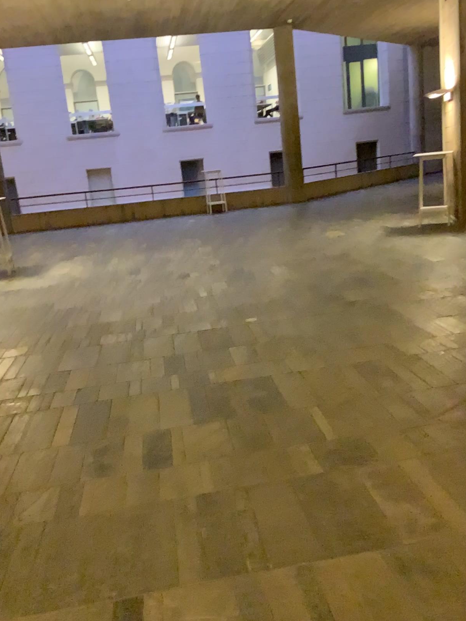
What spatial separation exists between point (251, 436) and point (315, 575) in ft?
3.88

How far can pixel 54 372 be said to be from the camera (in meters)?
4.66

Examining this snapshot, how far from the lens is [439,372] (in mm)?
3864

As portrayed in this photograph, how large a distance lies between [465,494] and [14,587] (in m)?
1.81

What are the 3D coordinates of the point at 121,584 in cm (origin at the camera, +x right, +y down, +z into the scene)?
(-40, 99, 224)

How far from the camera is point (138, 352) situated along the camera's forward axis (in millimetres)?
4916

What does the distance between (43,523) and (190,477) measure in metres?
0.68

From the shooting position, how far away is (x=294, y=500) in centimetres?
266

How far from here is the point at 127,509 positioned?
2729 millimetres

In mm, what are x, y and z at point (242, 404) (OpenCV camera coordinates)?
(60, 573, 3740)

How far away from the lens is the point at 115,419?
3.72m

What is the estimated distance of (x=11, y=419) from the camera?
3.88 m

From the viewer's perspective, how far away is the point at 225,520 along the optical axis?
257cm

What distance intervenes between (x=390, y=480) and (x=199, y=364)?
2049 millimetres

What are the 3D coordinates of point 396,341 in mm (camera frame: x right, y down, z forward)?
(1194, 227, 4493)

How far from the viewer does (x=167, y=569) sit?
230 centimetres
